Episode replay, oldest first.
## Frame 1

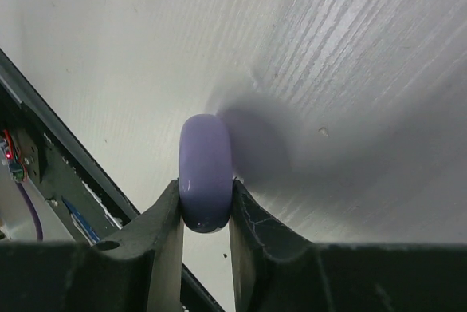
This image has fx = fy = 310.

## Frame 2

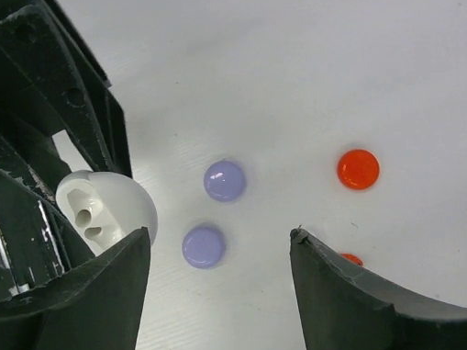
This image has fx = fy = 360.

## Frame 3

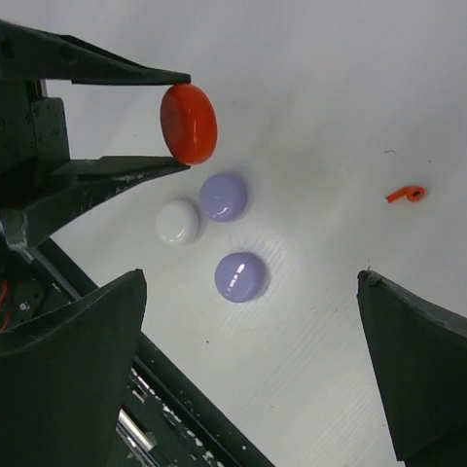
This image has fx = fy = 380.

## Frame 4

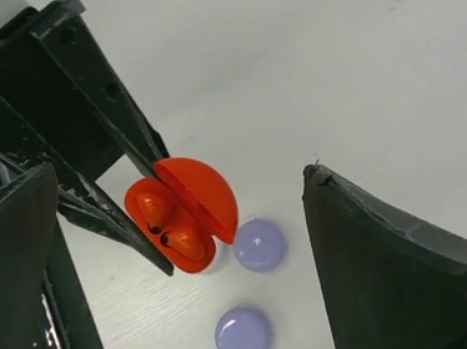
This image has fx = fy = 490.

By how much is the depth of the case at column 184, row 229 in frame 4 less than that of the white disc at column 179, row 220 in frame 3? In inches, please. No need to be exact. 8
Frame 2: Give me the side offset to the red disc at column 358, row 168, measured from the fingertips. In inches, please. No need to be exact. right: 6
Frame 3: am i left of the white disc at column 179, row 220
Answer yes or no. No.
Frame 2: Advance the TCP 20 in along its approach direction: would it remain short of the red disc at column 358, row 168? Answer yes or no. No.
